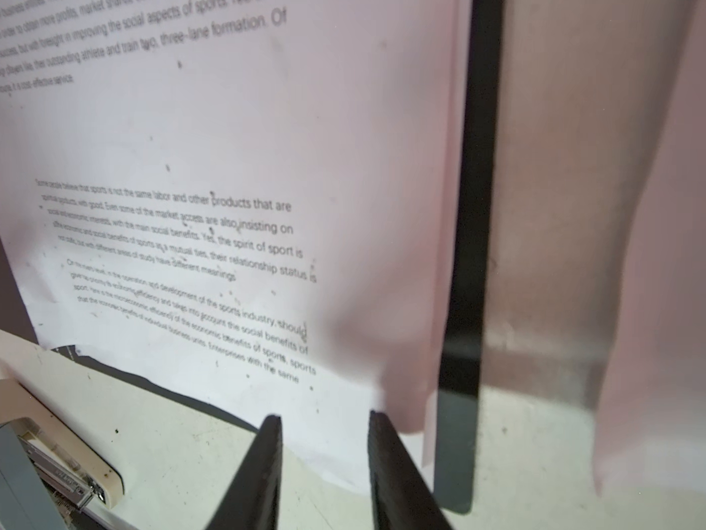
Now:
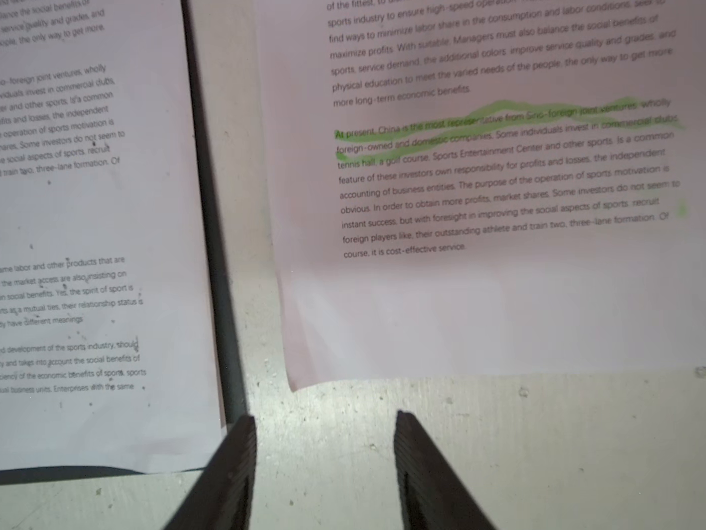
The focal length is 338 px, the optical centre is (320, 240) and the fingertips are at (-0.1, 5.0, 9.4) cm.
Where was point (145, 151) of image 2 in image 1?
out of view
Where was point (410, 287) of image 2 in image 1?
out of view
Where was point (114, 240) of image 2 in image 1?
[279, 171]
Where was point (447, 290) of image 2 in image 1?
out of view
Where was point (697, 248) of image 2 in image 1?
out of view
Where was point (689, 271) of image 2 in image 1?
out of view
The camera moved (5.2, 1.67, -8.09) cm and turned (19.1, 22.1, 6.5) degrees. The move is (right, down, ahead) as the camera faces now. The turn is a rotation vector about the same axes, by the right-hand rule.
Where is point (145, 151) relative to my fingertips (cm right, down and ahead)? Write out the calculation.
Same point in image 1: out of view, so can't triangulate
Estimated depth ≈ 16.0 cm
Right of the camera ≈ -8.2 cm
Down from the camera ≈ -3.9 cm
From the fingertips = (right, down, depth) - fingertips = (-8.2, -3.9, 16.0) - (-0.1, 5.0, 9.4) = (-8.1, -8.9, 6.6) cm
Would the fingertips close on that exact spot? no
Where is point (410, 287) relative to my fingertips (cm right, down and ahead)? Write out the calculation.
Same point in image 1: out of view, so can't triangulate
Estimated depth ≈ 15.8 cm
Right of the camera = (x - centre x) * depth / focal length = (410 - 320) * 15.8 / 338 = 4.2 cm
Down from the camera = (y - centre y) * depth / focal length = (287 - 240) * 15.8 / 338 = 2.2 cm
From the fingertips = (right, down, depth) - fingertips = (4.2, 2.2, 15.8) - (-0.1, 5.0, 9.4) = (4.3, -2.8, 6.4) cm
Would the fingertips close on that exact spot? no
